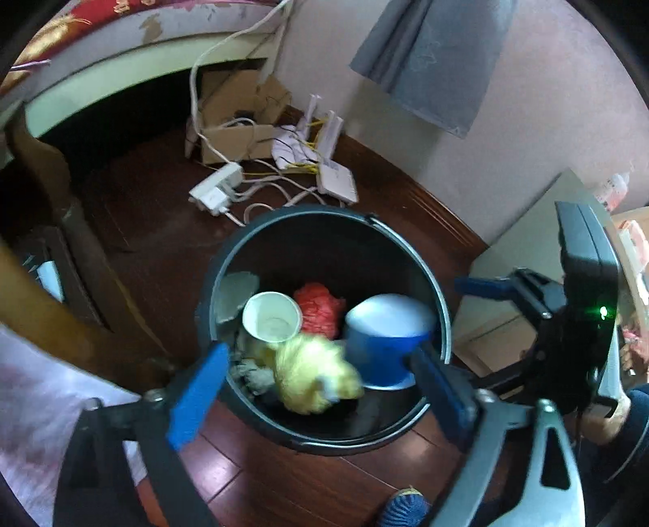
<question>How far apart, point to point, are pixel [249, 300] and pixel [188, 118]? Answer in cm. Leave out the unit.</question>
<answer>80.3</answer>
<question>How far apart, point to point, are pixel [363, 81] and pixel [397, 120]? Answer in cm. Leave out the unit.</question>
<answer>15.8</answer>
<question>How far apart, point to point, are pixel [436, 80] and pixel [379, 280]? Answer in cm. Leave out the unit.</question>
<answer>40.7</answer>
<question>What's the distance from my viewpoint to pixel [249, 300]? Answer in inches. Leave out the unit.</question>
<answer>12.5</answer>
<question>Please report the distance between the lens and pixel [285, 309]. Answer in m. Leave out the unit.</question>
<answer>0.321</answer>
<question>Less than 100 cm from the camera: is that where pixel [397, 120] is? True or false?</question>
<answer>True</answer>
